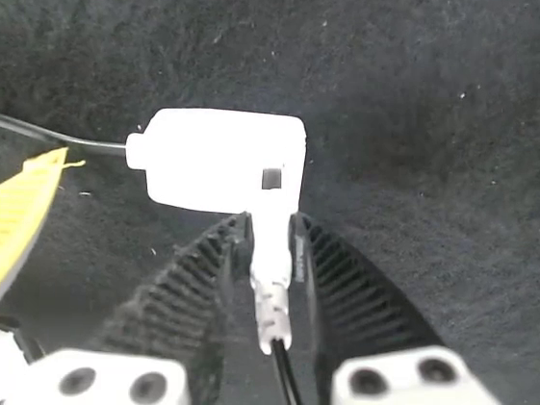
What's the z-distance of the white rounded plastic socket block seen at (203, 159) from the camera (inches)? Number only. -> 5.5
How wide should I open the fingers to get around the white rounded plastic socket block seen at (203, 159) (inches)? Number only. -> 1.3
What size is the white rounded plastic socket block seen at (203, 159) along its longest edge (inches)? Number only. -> 2.3
